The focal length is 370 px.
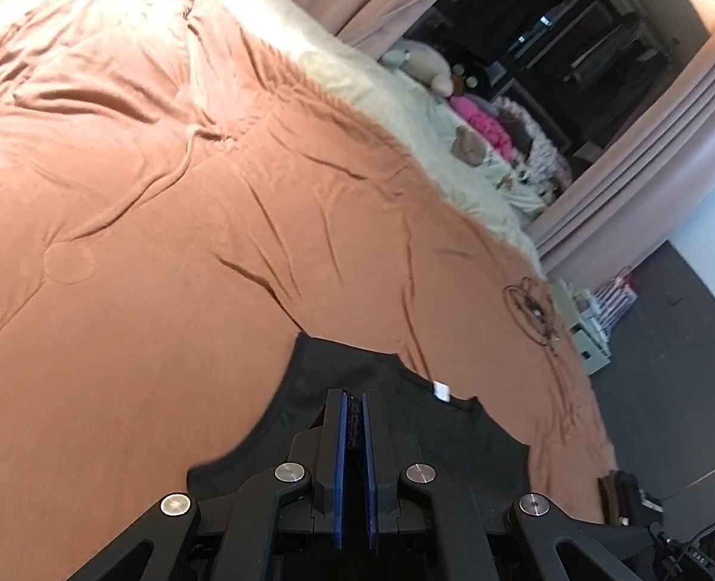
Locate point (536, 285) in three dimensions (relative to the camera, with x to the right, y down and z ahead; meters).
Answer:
(0.595, -0.019, 1.125)

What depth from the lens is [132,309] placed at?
28.6 centimetres

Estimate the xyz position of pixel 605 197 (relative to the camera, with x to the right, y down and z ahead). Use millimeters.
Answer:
(1269, -482, 1524)

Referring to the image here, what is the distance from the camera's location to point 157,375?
10.49 inches

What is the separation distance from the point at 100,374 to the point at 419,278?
555 millimetres

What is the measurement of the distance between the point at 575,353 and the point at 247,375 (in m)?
1.145

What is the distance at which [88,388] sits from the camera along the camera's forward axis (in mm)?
217

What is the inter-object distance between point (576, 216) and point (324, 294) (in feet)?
5.493

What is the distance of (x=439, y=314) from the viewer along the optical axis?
2.101ft

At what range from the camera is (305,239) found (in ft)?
1.750

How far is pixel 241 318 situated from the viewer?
1.199 ft

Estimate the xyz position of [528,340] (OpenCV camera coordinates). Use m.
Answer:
(0.441, 0.124, 0.866)

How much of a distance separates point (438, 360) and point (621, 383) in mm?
1721

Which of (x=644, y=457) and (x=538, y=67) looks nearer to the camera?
(x=644, y=457)

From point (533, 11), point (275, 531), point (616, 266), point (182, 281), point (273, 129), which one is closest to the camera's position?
point (275, 531)

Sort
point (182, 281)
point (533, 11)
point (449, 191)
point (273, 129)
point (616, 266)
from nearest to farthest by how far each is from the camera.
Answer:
1. point (182, 281)
2. point (273, 129)
3. point (449, 191)
4. point (533, 11)
5. point (616, 266)

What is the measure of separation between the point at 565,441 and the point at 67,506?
2.786 ft

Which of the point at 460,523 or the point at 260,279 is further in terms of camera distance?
the point at 260,279

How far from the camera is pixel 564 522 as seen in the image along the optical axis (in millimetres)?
56

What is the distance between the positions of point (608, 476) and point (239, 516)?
3.103ft

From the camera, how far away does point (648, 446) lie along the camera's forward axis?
4.096 feet

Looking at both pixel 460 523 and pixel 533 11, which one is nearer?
pixel 460 523

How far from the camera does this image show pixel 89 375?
0.734 ft
